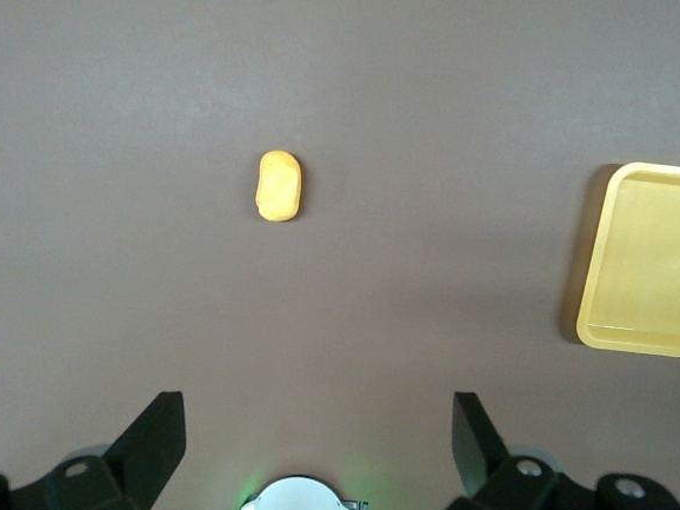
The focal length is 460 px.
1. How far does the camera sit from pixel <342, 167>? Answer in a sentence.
The estimated depth of pixel <342, 167> from the camera is 0.632 m.
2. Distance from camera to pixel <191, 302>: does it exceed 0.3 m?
yes
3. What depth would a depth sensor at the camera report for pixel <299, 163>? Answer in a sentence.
From the look of it, pixel <299, 163> is 0.633 m from the camera.
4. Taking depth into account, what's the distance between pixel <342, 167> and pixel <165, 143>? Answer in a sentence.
Pixel <342, 167> and pixel <165, 143> sit about 0.250 m from each other.
